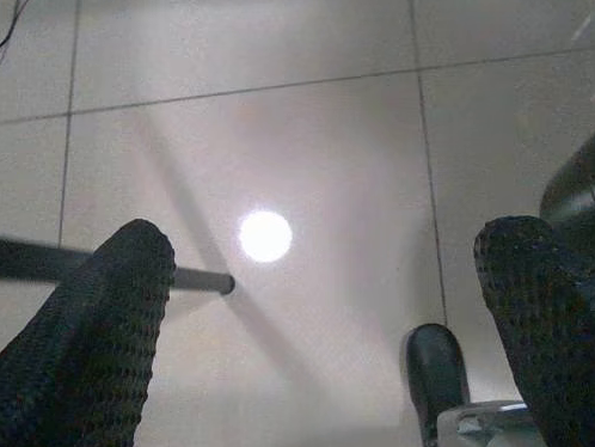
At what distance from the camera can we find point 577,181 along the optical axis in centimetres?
50.4

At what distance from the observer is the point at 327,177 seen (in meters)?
0.657

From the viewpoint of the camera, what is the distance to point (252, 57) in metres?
0.700

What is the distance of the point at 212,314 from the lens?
0.652 meters

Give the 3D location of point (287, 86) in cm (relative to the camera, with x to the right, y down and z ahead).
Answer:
(-1.5, -19.3, 68.5)

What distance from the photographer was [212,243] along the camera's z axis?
0.668 meters

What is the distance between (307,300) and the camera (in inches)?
25.05

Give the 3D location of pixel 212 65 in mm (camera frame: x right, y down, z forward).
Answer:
(-126, -232, 709)

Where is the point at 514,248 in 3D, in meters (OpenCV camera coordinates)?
(0.039, 0.004, 0.088)

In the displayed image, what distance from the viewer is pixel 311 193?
65.7cm

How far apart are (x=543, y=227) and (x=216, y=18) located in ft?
2.358

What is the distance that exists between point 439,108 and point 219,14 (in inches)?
13.79

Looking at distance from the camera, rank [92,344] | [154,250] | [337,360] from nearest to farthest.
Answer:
1. [92,344]
2. [154,250]
3. [337,360]

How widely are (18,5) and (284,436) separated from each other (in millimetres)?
791

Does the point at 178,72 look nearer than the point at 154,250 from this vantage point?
No

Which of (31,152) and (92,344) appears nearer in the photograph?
(92,344)

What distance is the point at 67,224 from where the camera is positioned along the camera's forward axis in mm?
709

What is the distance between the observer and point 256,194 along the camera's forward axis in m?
0.669

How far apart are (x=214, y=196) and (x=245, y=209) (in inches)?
1.94

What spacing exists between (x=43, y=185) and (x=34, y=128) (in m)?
0.097

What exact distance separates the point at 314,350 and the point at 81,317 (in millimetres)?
581

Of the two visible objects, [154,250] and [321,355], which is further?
[321,355]

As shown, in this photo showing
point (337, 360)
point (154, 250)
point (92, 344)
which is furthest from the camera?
point (337, 360)
